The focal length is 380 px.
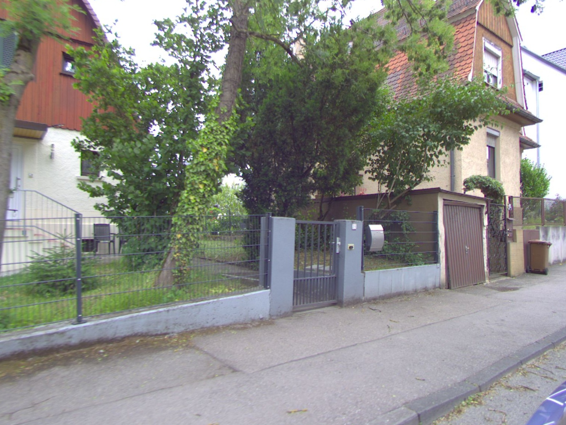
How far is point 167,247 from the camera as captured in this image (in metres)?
4.30

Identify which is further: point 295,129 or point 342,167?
point 295,129

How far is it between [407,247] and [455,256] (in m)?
1.05

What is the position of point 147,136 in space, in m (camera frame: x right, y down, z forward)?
(-2.59, -1.41, 7.00)

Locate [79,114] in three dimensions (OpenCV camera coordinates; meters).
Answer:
(-3.86, -1.80, 6.87)

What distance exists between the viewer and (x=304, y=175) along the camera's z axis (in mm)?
8650

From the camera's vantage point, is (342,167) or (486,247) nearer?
(342,167)

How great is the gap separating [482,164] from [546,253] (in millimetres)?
3186

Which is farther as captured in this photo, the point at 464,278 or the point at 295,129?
the point at 464,278

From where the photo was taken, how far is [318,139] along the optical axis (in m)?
7.59

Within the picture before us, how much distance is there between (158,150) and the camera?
716 centimetres

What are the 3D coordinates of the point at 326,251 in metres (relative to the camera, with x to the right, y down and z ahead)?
(0.70, 0.60, 6.17)

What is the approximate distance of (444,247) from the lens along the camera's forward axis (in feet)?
27.4

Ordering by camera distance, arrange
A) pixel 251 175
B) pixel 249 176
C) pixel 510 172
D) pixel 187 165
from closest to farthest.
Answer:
pixel 187 165 → pixel 249 176 → pixel 251 175 → pixel 510 172

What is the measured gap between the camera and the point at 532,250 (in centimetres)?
1146

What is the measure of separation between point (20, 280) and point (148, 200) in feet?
9.10

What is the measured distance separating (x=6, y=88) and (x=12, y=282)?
3.76 m

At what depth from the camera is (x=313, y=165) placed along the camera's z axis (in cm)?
775

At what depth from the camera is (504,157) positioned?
45.2 ft

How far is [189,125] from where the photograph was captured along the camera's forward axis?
21.7 feet

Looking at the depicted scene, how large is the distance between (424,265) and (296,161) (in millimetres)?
3413

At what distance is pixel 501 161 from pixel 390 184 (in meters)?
7.28

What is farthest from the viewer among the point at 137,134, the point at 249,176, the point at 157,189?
the point at 249,176
